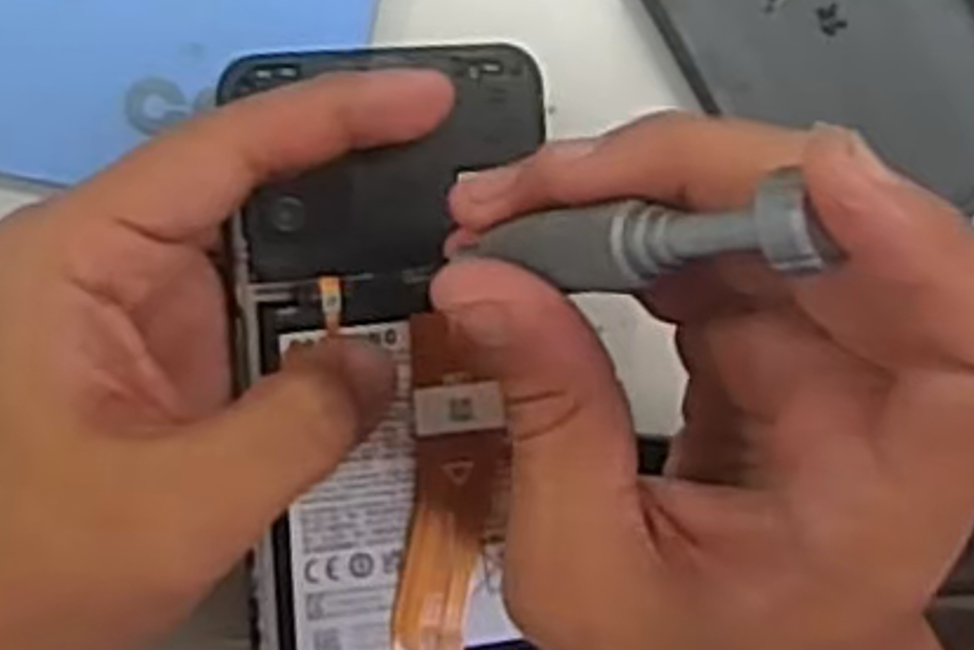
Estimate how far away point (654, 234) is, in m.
0.249
